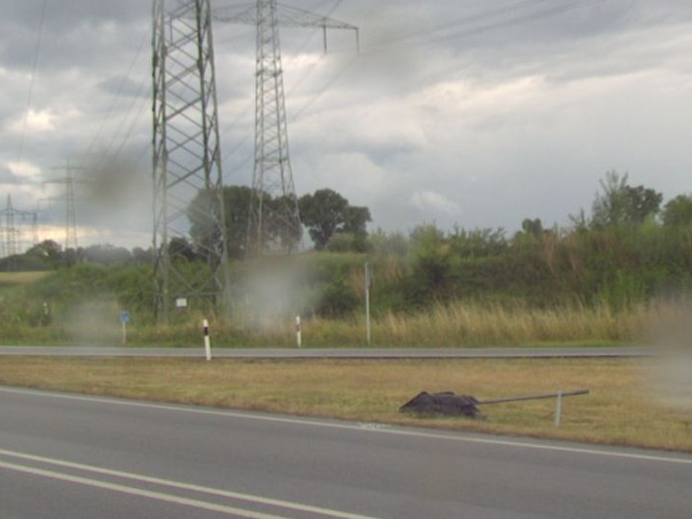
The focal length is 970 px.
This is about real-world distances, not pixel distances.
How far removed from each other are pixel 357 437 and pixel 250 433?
127 cm

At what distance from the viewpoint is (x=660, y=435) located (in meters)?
11.2

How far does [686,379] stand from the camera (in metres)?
18.7

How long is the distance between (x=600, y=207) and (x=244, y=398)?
202ft

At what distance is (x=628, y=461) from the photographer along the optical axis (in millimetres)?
9126

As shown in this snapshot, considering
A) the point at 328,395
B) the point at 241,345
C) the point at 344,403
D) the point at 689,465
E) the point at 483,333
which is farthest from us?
the point at 241,345

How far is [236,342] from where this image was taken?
37.1 m

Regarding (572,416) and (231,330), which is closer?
(572,416)

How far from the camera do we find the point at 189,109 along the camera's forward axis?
43.5 m

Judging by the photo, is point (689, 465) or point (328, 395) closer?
point (689, 465)

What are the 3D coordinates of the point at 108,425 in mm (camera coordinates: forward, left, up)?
(12561, 3088, -2087)

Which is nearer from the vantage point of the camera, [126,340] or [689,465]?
[689,465]

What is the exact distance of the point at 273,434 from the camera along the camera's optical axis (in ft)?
37.6

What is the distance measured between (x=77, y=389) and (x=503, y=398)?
855 centimetres

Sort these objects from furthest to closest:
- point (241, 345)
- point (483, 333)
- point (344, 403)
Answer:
1. point (241, 345)
2. point (483, 333)
3. point (344, 403)

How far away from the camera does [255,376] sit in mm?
21804

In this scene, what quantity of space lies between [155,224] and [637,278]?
2176cm

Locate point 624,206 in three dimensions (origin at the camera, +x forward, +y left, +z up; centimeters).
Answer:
(7312, -2096, 382)

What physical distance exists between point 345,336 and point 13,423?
23.7m

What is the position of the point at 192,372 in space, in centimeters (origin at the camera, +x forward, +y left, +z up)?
(2367, 375, -269)

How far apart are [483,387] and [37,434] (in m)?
8.81

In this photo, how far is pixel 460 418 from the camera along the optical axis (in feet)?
40.6

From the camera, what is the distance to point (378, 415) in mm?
13694
